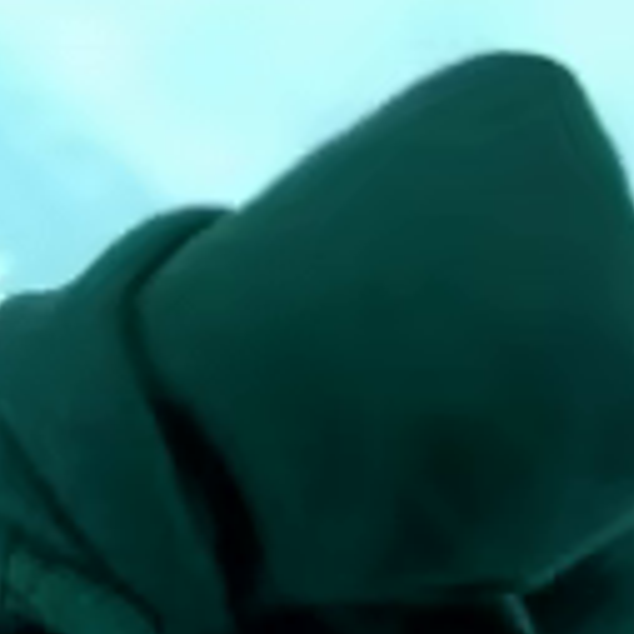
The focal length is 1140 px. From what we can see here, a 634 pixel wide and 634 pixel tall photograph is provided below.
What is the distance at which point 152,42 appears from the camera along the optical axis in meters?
0.506

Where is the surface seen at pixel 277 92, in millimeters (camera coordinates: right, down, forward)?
(-17, -94, 488)

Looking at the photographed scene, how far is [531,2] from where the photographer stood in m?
0.475

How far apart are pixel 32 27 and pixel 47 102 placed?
3.8 centimetres

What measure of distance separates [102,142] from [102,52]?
1.66 inches

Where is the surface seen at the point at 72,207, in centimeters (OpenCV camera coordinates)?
(-10.8, -4.9, 49.9)

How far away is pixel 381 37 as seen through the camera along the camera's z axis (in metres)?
0.483

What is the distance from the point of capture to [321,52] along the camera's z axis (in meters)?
0.487

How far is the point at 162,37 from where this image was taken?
505 mm

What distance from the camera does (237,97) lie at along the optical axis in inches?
19.34

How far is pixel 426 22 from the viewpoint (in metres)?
0.481

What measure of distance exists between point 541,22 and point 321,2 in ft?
0.292

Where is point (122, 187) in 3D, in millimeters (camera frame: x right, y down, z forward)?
(-85, -57, 496)

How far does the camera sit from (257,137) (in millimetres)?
486

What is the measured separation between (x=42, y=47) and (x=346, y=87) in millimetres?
144

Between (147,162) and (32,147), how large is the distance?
0.057m

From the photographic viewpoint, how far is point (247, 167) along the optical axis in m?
0.485
